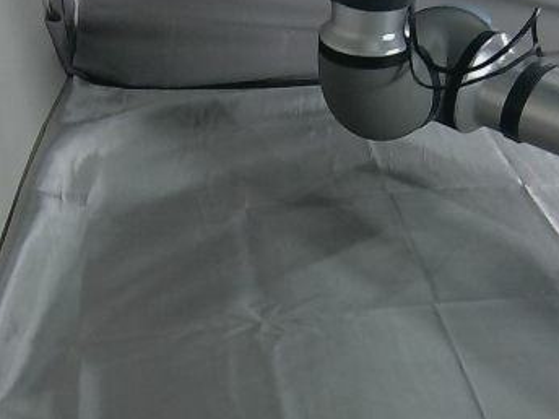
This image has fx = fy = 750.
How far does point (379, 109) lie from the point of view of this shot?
The picture puts point (379, 109) at a depth of 30.2 inches.
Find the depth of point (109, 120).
The depth of point (109, 120) is 39.6 inches.
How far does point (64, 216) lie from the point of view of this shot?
Relative to the camera, point (64, 216) sits at a depth of 32.2 inches.
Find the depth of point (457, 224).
The camera sees point (457, 224) at a depth of 32.9 inches.
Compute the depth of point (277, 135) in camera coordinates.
As far as I can tell, point (277, 135) is 39.7 inches from the camera.
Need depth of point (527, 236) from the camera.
Point (527, 236) has a depth from the camera of 32.3 inches.
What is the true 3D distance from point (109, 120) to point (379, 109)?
Point (379, 109) lies at a distance from point (109, 120) of about 16.0 inches.
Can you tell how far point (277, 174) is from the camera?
The distance from the camera to point (277, 174) is 36.3 inches.
